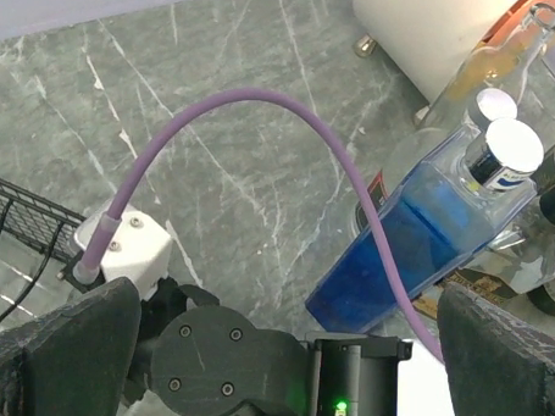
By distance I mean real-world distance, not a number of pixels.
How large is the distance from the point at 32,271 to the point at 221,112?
0.262 m

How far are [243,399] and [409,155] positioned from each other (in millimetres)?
282

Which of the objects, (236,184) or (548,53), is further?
(548,53)

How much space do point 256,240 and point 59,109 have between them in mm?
254

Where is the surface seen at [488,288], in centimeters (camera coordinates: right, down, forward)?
(17.2, 6.5, 41.7)

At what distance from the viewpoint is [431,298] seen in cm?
47.6

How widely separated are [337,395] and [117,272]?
148mm

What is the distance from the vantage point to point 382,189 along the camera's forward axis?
0.479 meters

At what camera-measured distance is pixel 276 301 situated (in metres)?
0.527

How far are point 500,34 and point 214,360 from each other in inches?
15.91

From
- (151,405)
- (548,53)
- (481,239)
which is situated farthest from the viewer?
(548,53)

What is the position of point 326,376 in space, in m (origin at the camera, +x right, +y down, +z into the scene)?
(0.030, 0.104, 0.321)

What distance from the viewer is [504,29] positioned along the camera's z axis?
48.0 cm

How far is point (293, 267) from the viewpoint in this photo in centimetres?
54.6

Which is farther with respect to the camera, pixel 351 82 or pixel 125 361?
pixel 351 82

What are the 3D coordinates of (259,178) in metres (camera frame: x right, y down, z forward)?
(-0.019, -0.032, 0.586)

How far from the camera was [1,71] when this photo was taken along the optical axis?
0.585 metres

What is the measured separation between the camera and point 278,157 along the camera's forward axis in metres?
0.603

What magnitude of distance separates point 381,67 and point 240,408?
21.40 inches

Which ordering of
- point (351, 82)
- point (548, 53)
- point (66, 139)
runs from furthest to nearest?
point (548, 53) > point (351, 82) > point (66, 139)

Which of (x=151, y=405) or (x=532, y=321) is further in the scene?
(x=532, y=321)

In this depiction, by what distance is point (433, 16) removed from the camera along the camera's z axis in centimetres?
52.7

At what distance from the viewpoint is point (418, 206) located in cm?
30.7
